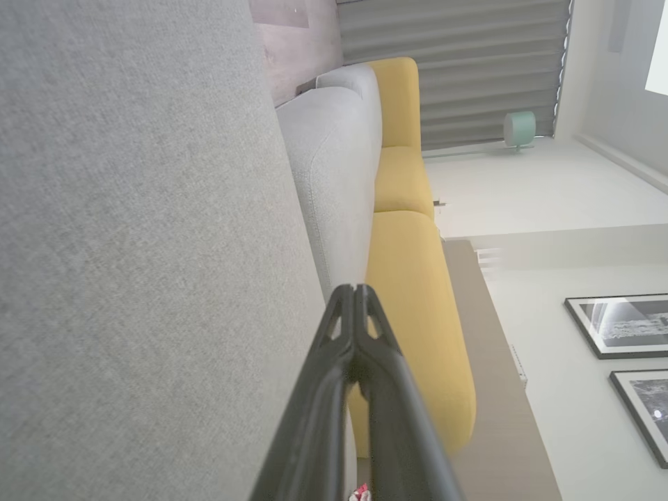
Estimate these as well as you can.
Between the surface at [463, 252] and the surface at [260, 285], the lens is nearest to the surface at [260, 285].
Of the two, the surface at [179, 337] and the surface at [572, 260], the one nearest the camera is the surface at [179, 337].
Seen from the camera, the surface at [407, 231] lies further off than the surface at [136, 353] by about one hundred forty-three centimetres.
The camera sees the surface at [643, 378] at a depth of one hundred twenty-five centimetres.
